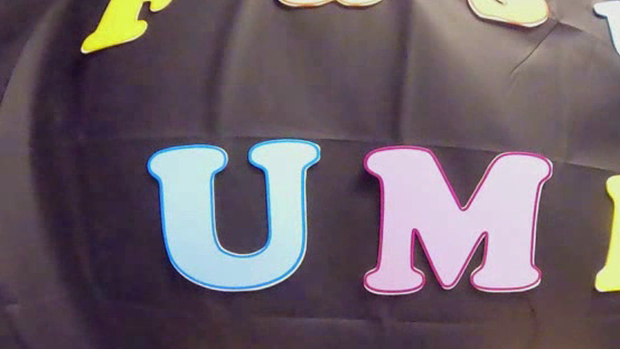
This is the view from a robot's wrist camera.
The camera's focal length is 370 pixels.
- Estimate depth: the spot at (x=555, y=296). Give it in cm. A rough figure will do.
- 47 cm
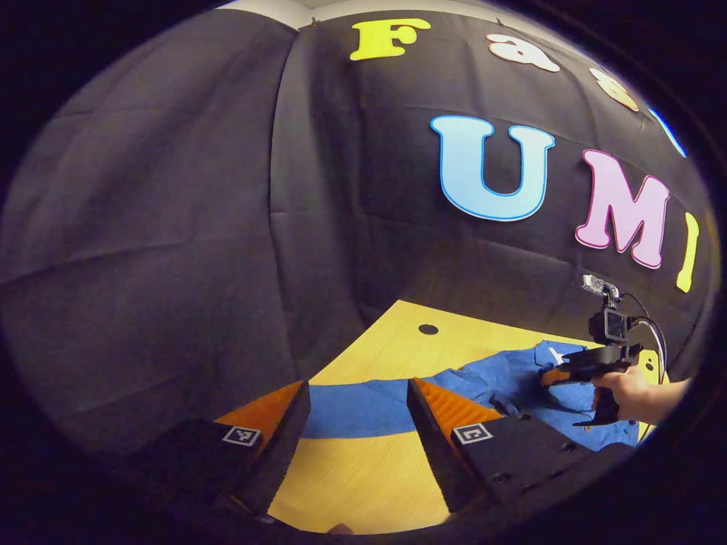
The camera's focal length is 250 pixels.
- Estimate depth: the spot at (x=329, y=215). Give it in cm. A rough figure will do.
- 68 cm
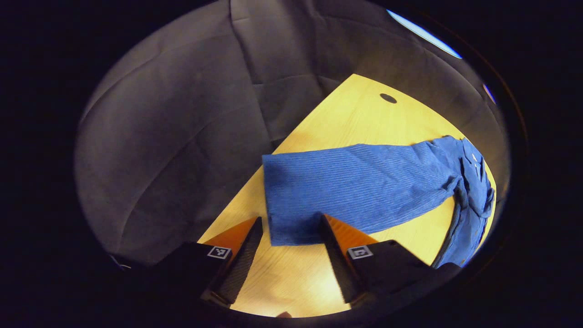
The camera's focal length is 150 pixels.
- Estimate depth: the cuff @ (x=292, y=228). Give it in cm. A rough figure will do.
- 14 cm
